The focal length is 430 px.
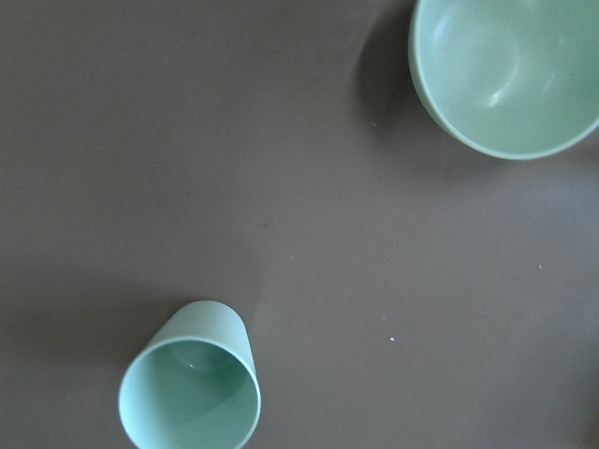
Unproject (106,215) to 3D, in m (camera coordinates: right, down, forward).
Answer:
(-0.132, -0.005, 0.294)

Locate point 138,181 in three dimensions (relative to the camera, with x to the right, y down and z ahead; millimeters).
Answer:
(-109, -28, 291)

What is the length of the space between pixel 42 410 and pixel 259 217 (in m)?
0.213

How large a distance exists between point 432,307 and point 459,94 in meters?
0.156

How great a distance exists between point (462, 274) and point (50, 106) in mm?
309

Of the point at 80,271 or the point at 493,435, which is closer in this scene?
the point at 80,271

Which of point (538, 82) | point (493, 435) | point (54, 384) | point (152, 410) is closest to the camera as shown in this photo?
point (152, 410)

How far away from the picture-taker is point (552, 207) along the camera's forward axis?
0.324 m

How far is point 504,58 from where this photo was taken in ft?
0.953

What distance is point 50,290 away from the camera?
0.981 ft

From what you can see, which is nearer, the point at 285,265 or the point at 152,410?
the point at 152,410

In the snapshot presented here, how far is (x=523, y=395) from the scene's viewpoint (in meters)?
0.352

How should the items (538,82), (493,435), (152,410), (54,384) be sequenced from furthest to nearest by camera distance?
(493,435) → (54,384) → (538,82) → (152,410)

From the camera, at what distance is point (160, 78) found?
28.1 centimetres

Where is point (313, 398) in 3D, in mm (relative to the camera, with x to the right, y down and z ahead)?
(10, 136, 334)

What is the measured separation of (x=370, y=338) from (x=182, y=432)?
146 millimetres

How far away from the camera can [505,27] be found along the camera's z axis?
286 millimetres

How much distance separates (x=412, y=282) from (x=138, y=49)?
0.816ft

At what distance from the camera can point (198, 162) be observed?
0.293 m

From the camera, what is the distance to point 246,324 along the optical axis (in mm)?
318

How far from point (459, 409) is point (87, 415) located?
0.940ft

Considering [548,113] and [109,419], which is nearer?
[548,113]

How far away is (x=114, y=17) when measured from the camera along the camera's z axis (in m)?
0.272
